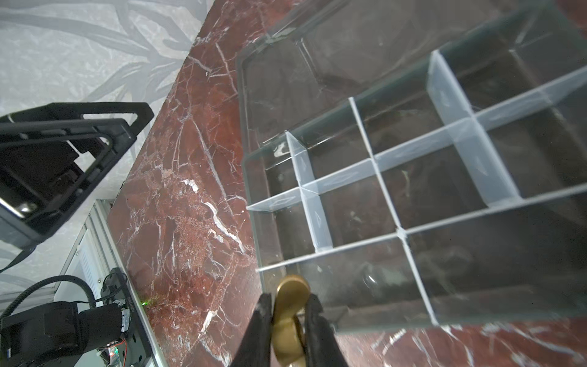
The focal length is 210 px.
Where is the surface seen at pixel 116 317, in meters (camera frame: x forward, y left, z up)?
(0.370, 0.304, -0.224)

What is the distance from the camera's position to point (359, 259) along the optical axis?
0.225 metres

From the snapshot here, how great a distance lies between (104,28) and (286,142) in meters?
0.472

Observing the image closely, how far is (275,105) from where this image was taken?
318 mm

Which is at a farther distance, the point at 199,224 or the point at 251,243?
the point at 199,224

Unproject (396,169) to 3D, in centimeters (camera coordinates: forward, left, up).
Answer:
(22.1, -11.9, 1.5)

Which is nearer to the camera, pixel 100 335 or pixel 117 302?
pixel 100 335

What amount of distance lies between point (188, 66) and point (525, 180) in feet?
1.821

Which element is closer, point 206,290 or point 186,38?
point 206,290

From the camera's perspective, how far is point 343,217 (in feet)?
0.787

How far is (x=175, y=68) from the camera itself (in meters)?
0.535

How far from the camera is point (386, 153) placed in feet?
0.581

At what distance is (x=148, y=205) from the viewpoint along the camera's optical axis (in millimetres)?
438

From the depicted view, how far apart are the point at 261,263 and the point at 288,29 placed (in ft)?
1.084

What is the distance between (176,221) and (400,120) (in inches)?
15.29

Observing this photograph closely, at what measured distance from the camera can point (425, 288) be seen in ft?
0.637

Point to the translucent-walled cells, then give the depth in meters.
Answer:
[355, 206], 0.236 meters

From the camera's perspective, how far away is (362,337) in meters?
0.214

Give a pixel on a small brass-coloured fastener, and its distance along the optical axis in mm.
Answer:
(292, 290), 85 mm
